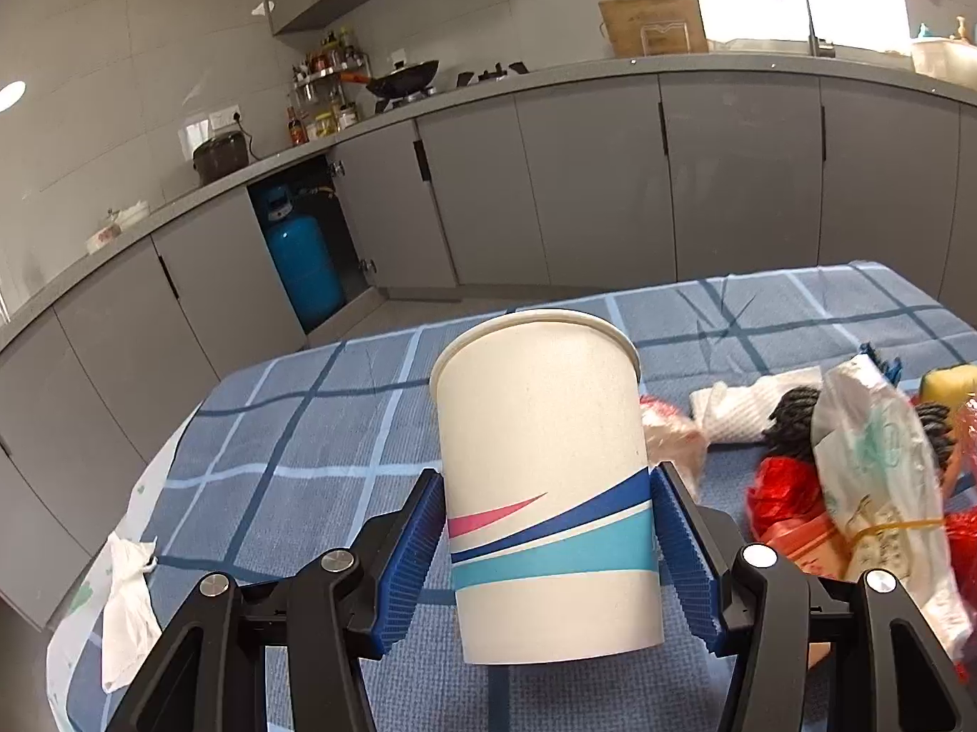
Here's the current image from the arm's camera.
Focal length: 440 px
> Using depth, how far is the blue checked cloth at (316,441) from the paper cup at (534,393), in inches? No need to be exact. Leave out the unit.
13
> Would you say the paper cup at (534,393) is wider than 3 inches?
No.
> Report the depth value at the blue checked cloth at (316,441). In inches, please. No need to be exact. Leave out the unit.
14
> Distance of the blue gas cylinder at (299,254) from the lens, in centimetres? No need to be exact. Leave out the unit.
153
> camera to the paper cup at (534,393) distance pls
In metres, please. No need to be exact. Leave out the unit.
0.11
